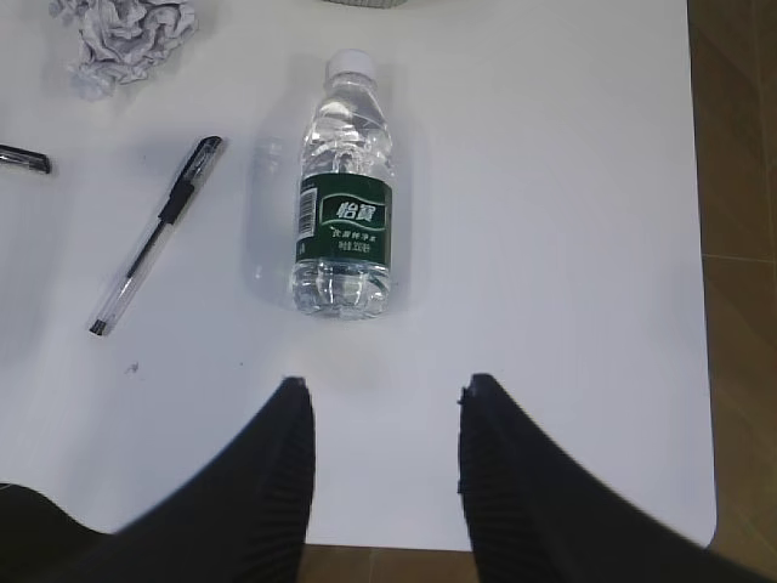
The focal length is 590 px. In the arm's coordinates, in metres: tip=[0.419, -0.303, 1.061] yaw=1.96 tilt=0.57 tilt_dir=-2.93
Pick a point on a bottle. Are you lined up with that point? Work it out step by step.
Bottle: pixel (341, 279)
Where the gripper would land: (332, 362)
Gap right in the image ≈ 0.003 m
Gap up in the image ≈ 0.050 m
Image right, in the arm's axes = (cos(yaw), sin(yaw)) = (cos(1.96), sin(1.96)) = (-0.379, 0.925)
Image up, in the arm's axes = (-sin(yaw), cos(yaw)) = (-0.925, -0.379)
Move = gap right * image right + gap up * image up = 0.003 * (-0.379, 0.925) + 0.050 * (-0.925, -0.379) = (-0.047, -0.016) m
Target = tip + move = (0.419, -0.303) + (-0.047, -0.016) = (0.372, -0.319) m
Distance to move = sqrt((-0.047)^2 + (-0.016)^2) = 0.050 m
Lined up (within 0.02 m)? 0.050 >= 0.02, so no
